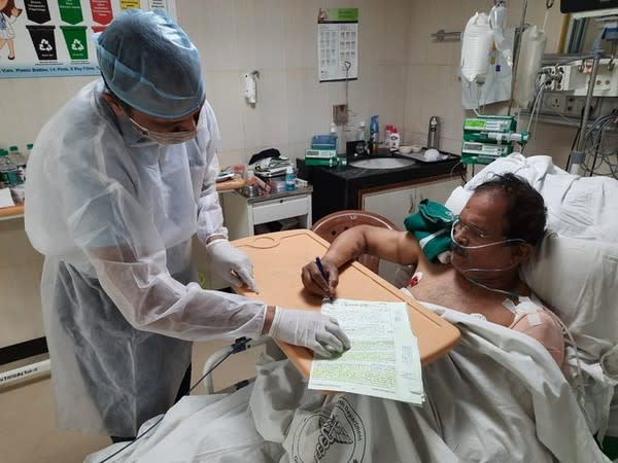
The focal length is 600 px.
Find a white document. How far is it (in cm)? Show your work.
Pixel: (372, 353)
Opposite edges: (325, 300), (417, 404)
Size in pixels = √((417 − 325)² + (404 − 300)²) = 139 px
Actual size ≈ 31.6 cm
Depth = focal length × actual size / size in pixels = 600 × 31.6 / 139 = 136.4 cm
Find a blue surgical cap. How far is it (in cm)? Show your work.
Pixel: (151, 64)
Opposite edges: (112, 22), (195, 110)
Size in pixels = √((195 − 112)² + (110 − 22)²) = 121 px
Actual size ≈ 27.3 cm
Depth = focal length × actual size / size in pixels = 600 × 27.3 / 121 = 135.4 cm
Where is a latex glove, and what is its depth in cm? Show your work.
Pixel: (309, 331)
Opposite edges: (273, 319), (349, 344)
Size in pixels = √((349 − 273)² + (344 − 319)²) = 80 px
Actual size ≈ 18.7 cm
Depth = focal length × actual size / size in pixels = 600 × 18.7 / 80 = 140.2 cm
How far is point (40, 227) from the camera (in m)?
1.47
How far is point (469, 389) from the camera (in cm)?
147.7
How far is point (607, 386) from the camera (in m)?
1.61
